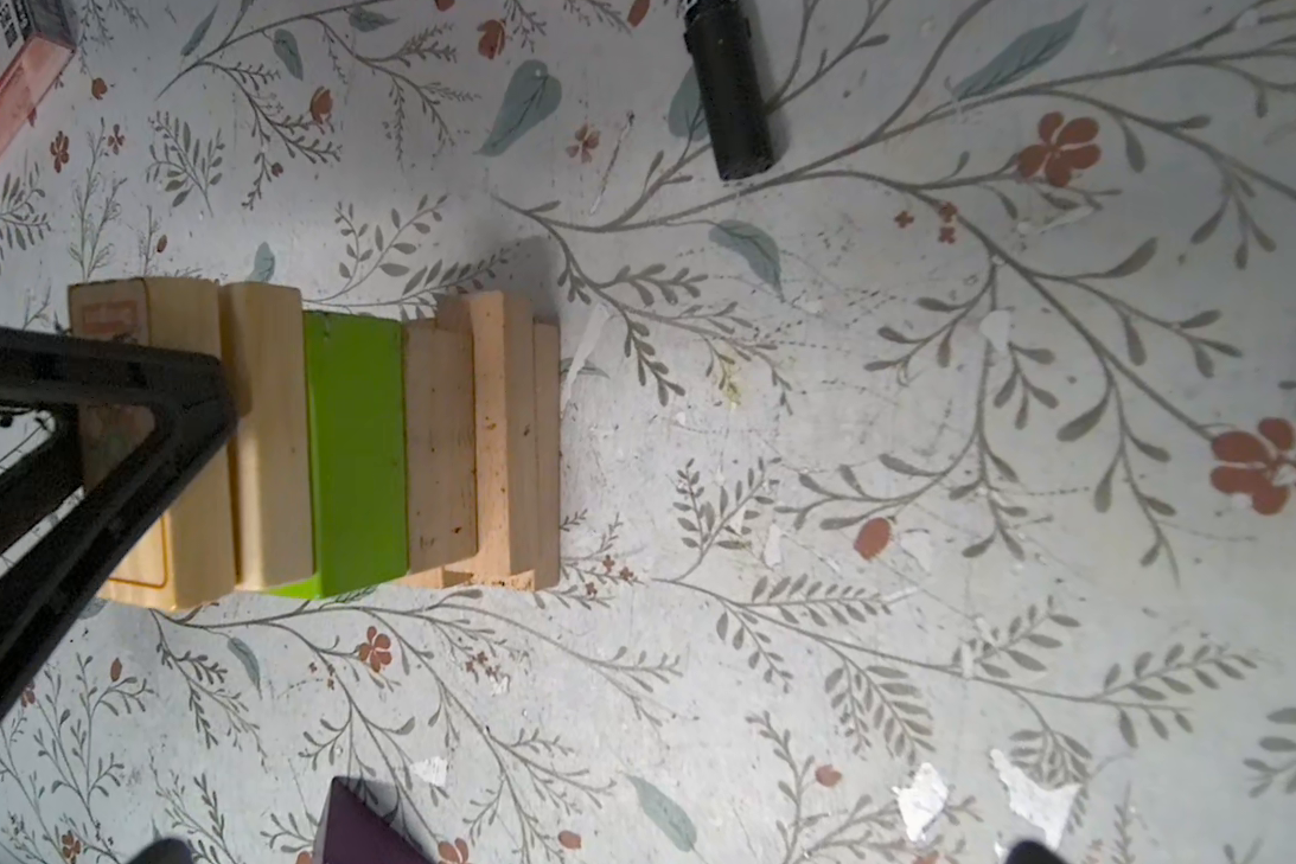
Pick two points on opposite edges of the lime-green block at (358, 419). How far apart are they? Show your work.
Real span ≈ 6.0 cm
Edge pixels: (338, 594), (371, 318)
Span in the image = sqrt((371 - 338)^2 + (594 - 318)^2) = 278 px
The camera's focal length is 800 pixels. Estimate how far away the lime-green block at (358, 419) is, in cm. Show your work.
Depth = focal length * real span / span in the image = 800 * 6.0 / 278 = 17.3 cm
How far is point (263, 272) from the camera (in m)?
0.310
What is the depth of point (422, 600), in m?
0.275
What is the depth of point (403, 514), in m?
0.198
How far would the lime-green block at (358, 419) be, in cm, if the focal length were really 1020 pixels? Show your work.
Depth = focal length * real span / span in the image = 1020 * 6.0 / 278 = 22.0 cm
